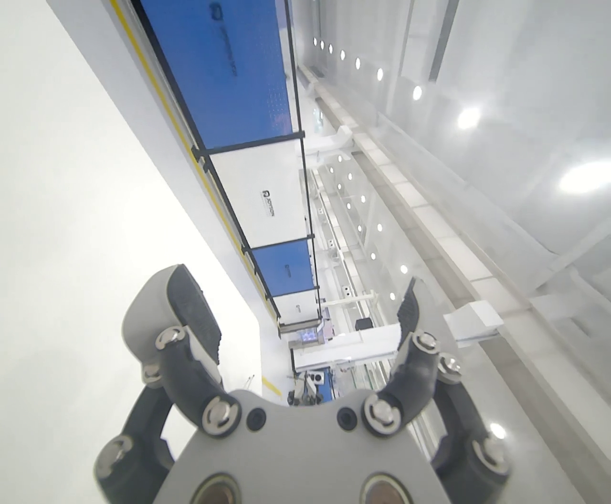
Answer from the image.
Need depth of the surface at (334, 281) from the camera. about 5.06m
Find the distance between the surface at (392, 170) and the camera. about 4.94m
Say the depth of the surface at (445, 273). about 4.06m
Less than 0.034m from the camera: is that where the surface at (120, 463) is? no
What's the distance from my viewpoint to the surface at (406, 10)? about 3.82m
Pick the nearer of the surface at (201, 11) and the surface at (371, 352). the surface at (201, 11)
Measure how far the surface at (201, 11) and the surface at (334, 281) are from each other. about 4.56m
